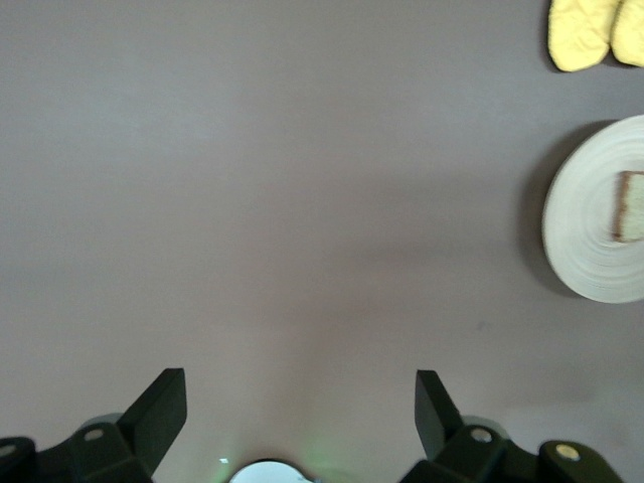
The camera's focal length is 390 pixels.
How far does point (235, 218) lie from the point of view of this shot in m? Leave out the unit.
0.595
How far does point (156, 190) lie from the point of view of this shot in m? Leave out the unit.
0.575
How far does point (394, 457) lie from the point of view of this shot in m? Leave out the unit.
0.734
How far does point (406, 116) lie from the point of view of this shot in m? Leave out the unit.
0.581
